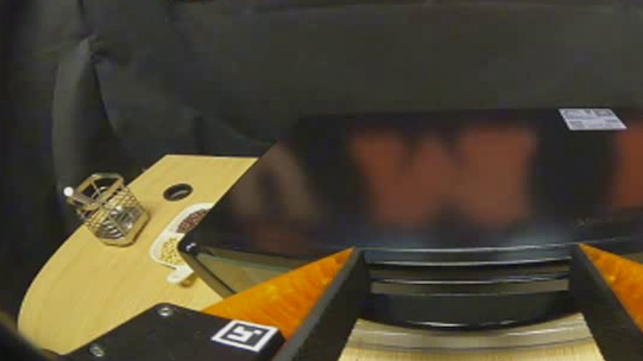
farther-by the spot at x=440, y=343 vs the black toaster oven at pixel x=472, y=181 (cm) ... 8
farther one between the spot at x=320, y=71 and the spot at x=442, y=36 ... spot at x=320, y=71
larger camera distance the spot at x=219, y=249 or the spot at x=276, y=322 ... spot at x=219, y=249
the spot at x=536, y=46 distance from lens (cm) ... 56
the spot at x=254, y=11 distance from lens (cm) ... 70
